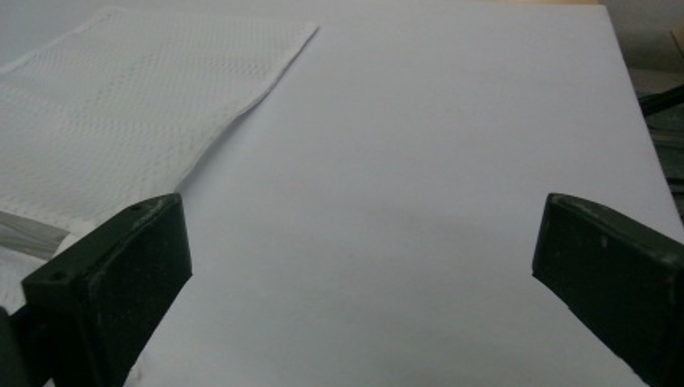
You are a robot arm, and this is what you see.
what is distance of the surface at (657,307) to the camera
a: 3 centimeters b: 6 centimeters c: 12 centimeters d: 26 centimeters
b: 6 centimeters
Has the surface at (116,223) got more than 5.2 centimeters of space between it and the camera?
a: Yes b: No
a: Yes
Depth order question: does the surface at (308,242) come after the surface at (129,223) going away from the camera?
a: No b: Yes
b: Yes
